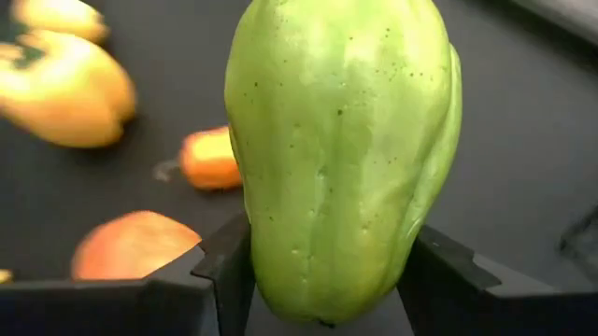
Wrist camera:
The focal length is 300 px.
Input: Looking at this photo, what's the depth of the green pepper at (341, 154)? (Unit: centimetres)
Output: 6.6 cm
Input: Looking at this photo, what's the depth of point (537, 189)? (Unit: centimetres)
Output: 21.2 cm
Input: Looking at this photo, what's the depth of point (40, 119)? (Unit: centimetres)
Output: 19.8 cm
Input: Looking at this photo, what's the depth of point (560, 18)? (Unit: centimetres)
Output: 26.9 cm
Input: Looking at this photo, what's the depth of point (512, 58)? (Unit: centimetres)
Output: 27.2 cm
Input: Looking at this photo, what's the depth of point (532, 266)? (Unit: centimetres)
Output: 18.9 cm
